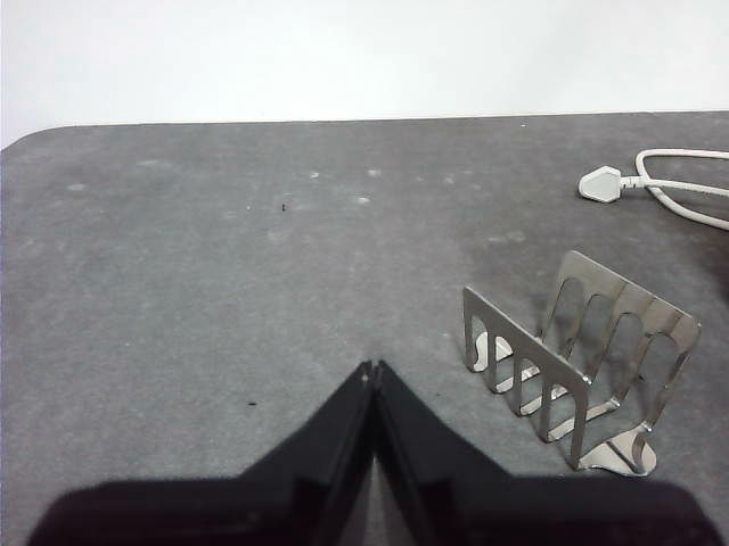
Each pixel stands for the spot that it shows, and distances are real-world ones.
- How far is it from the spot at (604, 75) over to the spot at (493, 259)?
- 47.7 centimetres
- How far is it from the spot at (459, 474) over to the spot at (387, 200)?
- 44.7 centimetres
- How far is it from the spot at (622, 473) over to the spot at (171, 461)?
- 21.8 centimetres
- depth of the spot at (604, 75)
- 73.5 centimetres
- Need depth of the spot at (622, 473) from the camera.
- 24.8 centimetres
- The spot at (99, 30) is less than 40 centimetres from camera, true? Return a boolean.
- False
